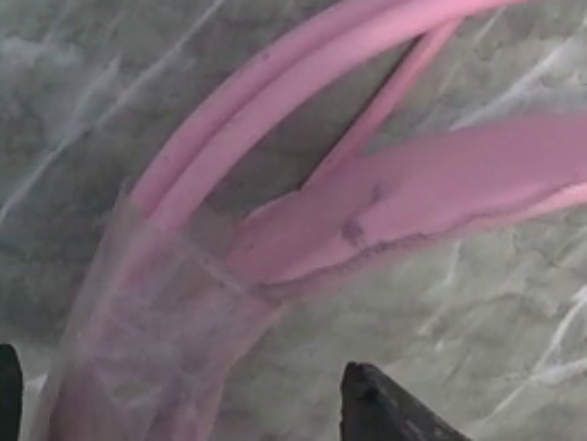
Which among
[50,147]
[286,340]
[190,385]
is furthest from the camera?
[286,340]

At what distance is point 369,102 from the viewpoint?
0.558ft

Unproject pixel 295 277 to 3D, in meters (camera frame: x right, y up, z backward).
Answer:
(0.000, -0.008, -0.129)

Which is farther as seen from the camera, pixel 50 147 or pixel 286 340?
pixel 286 340

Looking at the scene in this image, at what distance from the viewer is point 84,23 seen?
0.15 meters

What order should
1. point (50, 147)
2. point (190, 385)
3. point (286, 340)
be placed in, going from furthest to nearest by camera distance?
point (286, 340), point (50, 147), point (190, 385)

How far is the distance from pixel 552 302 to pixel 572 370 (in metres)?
0.02

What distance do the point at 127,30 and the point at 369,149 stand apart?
53 mm

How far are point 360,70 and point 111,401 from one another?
0.254ft

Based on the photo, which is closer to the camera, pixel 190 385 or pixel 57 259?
pixel 190 385

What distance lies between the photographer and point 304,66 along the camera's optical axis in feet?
0.44

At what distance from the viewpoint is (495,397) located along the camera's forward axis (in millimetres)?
213

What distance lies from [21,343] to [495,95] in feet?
0.34

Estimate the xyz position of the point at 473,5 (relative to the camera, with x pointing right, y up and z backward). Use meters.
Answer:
(0.027, 0.033, -0.139)

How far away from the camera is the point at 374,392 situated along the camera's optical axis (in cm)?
12.5

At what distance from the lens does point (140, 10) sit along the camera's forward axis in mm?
150

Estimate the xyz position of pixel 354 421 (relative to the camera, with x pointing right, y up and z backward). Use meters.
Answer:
(0.009, -0.031, -0.133)

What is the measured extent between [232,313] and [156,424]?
2.0 cm

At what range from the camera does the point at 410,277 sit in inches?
7.50

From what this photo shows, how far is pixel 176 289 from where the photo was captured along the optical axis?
4.98 inches

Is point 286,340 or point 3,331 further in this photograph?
point 286,340

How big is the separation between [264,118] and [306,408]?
0.09m

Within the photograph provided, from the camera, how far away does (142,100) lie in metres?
0.16
